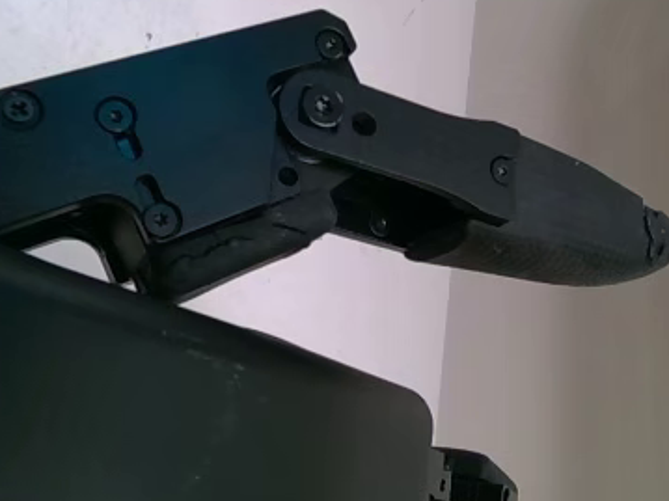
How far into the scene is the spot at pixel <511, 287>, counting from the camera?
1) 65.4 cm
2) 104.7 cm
1
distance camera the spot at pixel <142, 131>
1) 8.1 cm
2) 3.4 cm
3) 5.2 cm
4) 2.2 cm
1
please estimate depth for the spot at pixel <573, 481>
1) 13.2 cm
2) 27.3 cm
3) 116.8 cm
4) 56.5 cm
4
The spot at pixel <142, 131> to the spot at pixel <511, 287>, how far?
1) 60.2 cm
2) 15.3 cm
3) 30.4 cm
1
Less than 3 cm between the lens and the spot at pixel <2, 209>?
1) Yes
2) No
2
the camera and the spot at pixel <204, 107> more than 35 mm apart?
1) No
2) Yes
2
